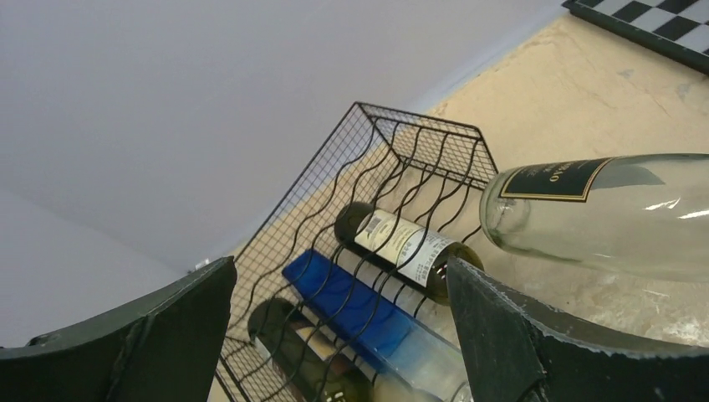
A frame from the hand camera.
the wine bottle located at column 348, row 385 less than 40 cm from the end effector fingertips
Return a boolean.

true

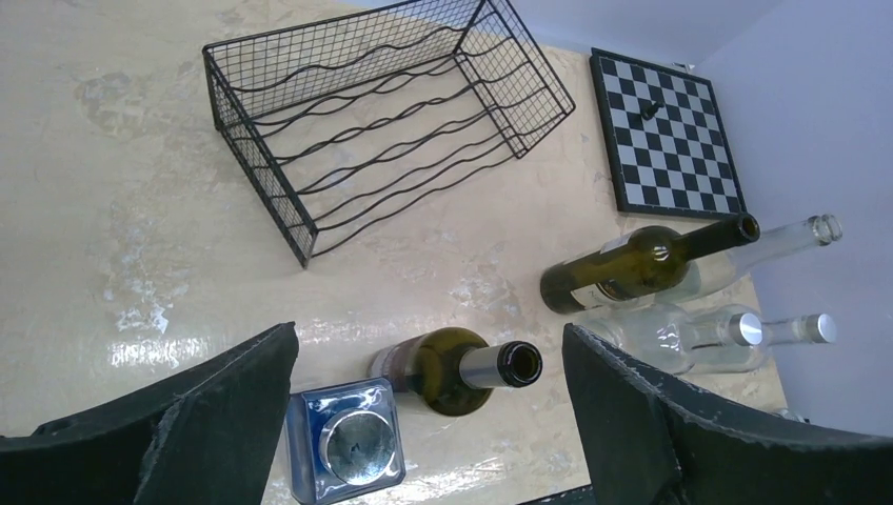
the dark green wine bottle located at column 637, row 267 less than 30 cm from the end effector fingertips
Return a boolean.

false

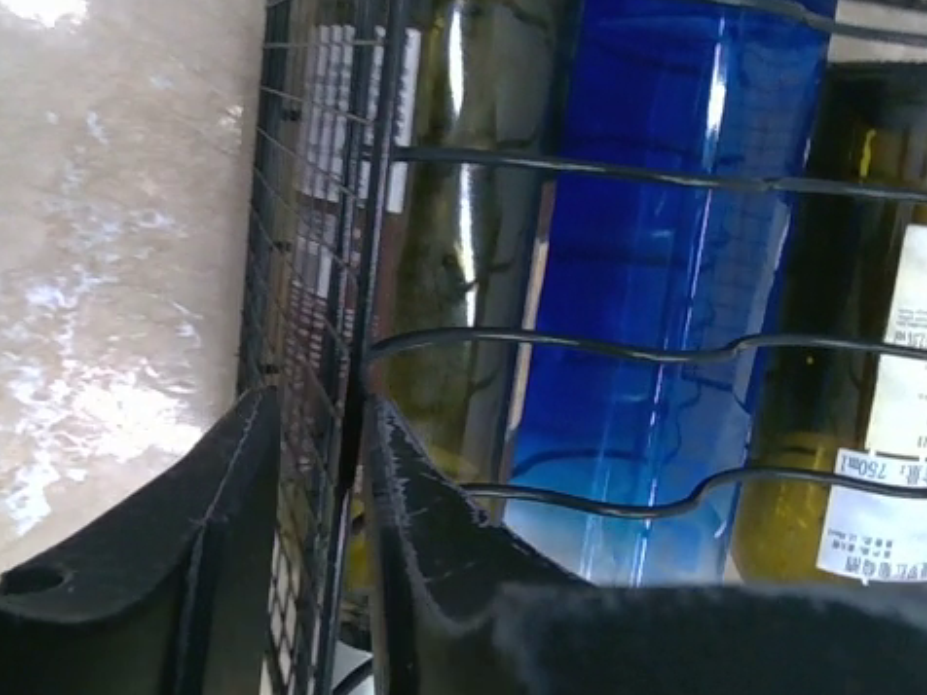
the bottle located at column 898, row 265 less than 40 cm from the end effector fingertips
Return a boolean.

true

